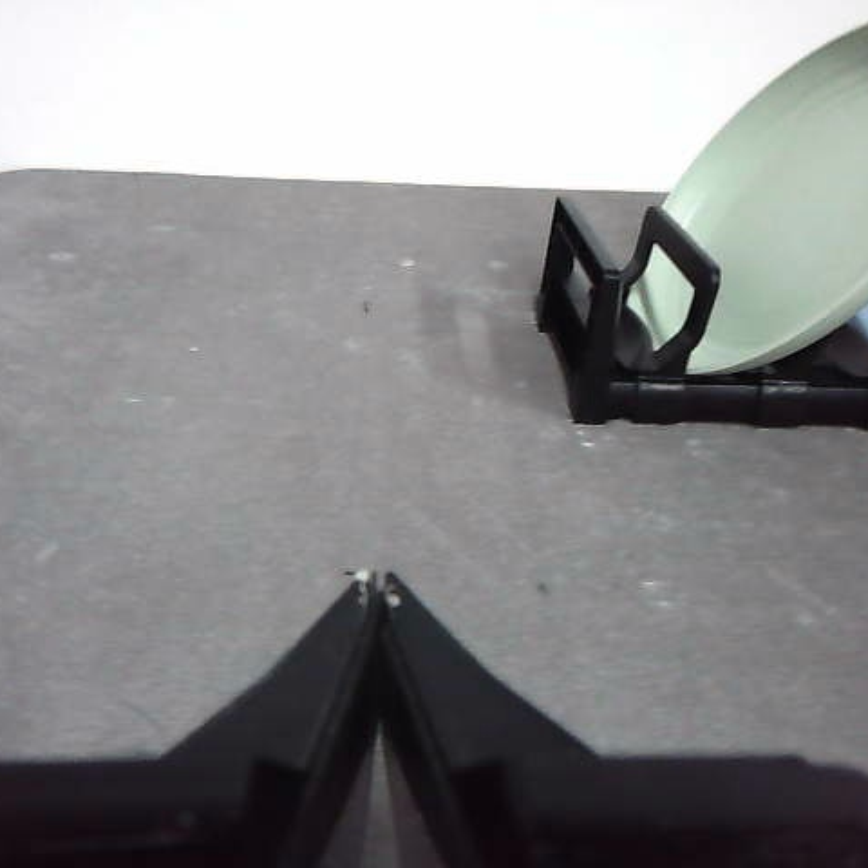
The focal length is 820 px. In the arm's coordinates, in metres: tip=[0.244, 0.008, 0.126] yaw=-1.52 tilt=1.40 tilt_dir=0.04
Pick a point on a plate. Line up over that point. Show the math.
Plate: at (811, 198)
Spot straight below the gripper: below the picture
Error right in the picture ≈ 0.226 m
Error up in the picture ≈ 0.340 m
Picture right, in the arm's axes = (cos(yaw), sin(yaw)) = (cos(-1.52), sin(-1.52)) = (0.051, -0.999)
Picture up, in the arm's axes = (-sin(yaw), cos(yaw)) = (0.999, 0.051)
Move = error right * picture right + error up * picture up = 0.226 * (0.051, -0.999) + 0.340 * (0.999, 0.051) = (0.351, -0.208) m
Goal = tip + move = (0.244, 0.008) + (0.351, -0.208) = (0.595, -0.200) m
Length of the move = sqrt(0.351^2 + (-0.208)^2) = 0.408 m
Lined up before moving (within 0.02 m)? 0.408 >= 0.02, so no
